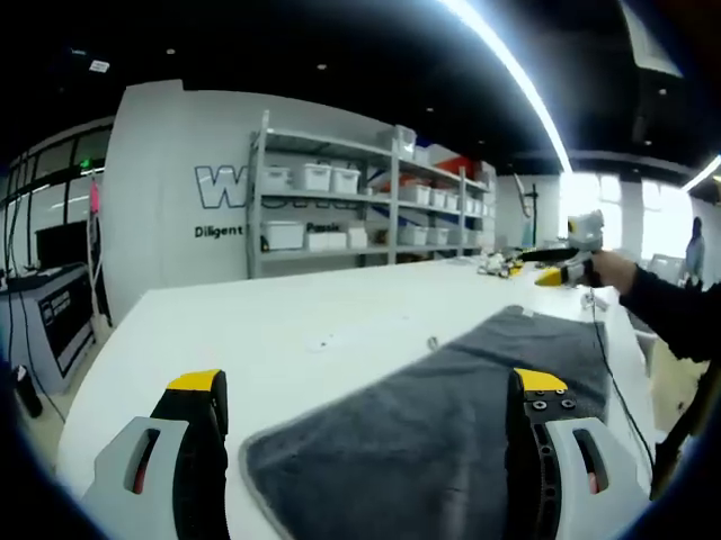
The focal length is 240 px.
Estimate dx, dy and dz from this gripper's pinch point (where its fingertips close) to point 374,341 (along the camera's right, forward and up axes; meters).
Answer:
(0.021, 0.313, -0.086)

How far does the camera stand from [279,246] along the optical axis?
222.2 centimetres

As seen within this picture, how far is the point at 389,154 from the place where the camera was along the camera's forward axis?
8.035 feet

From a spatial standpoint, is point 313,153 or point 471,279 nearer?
point 471,279

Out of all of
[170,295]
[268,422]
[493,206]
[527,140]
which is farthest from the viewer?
[493,206]

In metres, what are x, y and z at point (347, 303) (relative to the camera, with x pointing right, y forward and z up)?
(-0.048, 0.658, -0.094)

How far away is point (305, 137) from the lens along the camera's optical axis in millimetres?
1918

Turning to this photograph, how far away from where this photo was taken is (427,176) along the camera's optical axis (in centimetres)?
337.2

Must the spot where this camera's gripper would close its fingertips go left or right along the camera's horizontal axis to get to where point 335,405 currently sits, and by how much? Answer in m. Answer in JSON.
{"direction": "left", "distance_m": 0.033}

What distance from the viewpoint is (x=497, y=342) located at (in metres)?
0.407

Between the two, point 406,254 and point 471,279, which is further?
point 406,254

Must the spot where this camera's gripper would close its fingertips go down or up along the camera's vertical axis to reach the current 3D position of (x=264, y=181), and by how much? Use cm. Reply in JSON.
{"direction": "up", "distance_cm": 84.0}

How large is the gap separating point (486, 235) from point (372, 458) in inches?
202.95

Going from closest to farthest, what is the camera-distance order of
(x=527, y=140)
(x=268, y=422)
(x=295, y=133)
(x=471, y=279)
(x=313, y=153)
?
(x=268, y=422) < (x=471, y=279) < (x=295, y=133) < (x=313, y=153) < (x=527, y=140)

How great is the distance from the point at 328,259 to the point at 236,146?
1743 millimetres

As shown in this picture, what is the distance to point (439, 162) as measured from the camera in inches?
162.72

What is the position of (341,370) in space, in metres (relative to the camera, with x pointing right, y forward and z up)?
(-0.035, 0.339, -0.154)

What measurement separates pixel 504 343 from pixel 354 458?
36.2 centimetres

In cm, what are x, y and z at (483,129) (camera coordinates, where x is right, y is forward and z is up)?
(197.6, 312.1, 231.6)

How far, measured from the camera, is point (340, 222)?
298.7 cm

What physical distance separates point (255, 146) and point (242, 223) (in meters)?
0.833

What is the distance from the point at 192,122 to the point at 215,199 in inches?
38.04

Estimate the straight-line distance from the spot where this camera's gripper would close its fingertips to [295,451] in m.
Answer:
0.153

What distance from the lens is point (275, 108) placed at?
7.202 ft

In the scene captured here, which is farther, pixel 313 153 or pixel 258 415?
pixel 313 153

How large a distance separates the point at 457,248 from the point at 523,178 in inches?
134.31

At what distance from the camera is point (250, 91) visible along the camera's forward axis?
1962 mm
